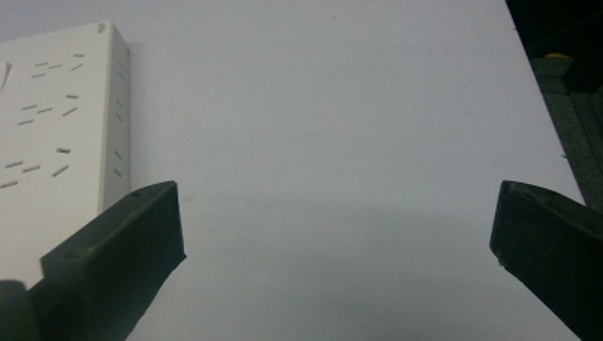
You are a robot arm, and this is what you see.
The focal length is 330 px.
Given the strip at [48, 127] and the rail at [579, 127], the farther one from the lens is the rail.
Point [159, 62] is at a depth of two hundred fifty-one millimetres.
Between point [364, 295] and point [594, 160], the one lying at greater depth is point [594, 160].
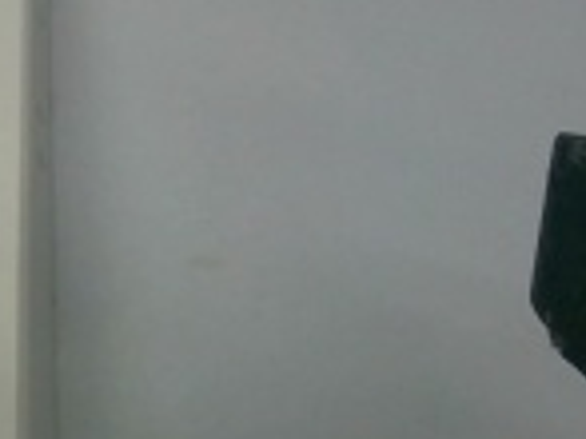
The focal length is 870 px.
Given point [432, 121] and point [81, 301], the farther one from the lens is point [432, 121].
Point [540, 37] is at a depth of two hundred twenty millimetres.
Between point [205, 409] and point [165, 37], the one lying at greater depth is point [165, 37].
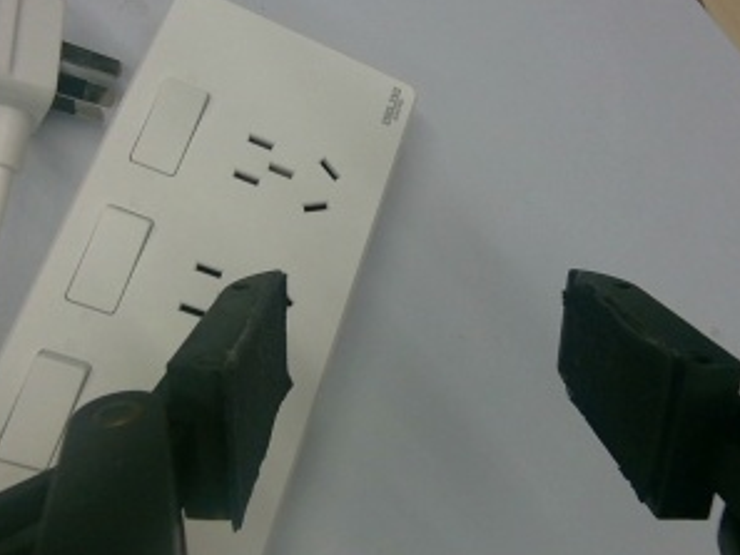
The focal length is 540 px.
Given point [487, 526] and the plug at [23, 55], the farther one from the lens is point [487, 526].
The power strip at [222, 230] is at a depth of one hundred sixty-three millimetres.
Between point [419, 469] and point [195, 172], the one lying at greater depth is point [419, 469].
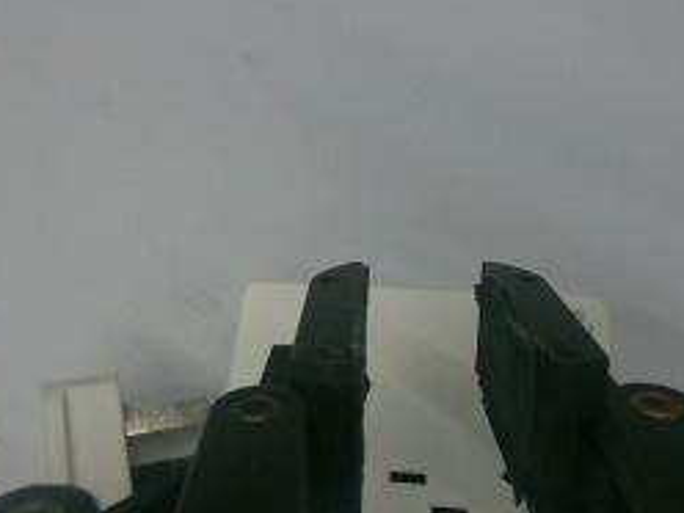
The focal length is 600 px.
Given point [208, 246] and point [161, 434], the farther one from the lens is point [208, 246].
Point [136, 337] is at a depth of one hundred seventy millimetres.
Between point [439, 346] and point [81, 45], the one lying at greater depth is point [81, 45].
